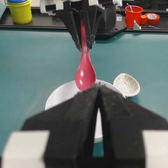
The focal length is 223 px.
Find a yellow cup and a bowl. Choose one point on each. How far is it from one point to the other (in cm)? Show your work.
Yellow cup: pixel (20, 11), depth: about 76.4 cm
Bowl: pixel (60, 98), depth: about 43.2 cm
Gap across the image: about 33.5 cm
Depth gap = 76.4 - 43.2 = 33.2 cm
Total distance = sqrt(gap across the image^2 + depth gap^2) = sqrt(33.5^2 + 33.2^2) = 47.2 cm
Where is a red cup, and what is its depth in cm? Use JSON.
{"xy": [134, 16], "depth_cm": 77.3}
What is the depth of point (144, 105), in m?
0.49
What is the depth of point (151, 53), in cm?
66.3
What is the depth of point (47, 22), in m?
0.80
